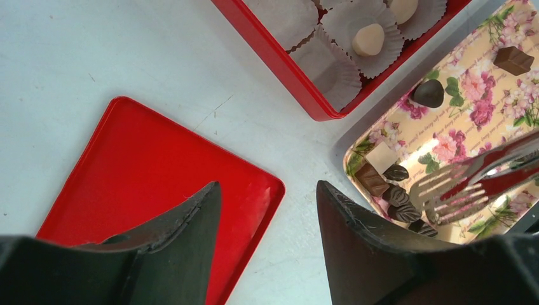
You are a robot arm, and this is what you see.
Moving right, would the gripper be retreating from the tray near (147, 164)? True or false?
true
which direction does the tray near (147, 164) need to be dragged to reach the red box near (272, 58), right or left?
right
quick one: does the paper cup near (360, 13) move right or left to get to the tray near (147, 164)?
left
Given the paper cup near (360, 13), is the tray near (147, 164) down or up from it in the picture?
down
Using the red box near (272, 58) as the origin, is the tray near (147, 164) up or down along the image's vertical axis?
down
